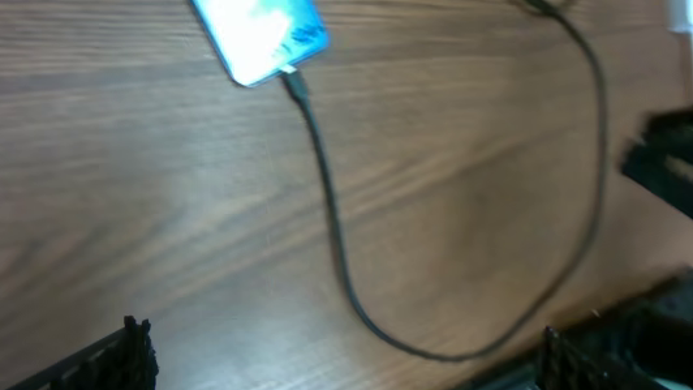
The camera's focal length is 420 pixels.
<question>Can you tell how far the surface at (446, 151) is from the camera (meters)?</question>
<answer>The depth is 0.362 m.</answer>
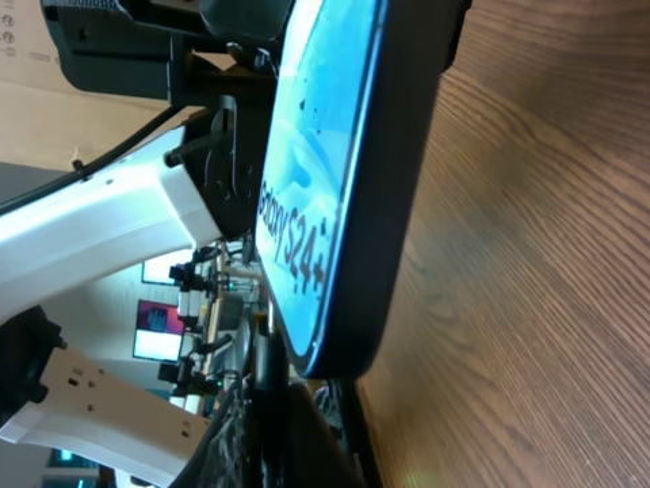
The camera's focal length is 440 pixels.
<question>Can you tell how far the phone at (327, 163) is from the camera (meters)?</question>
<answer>The depth is 0.051 m.</answer>
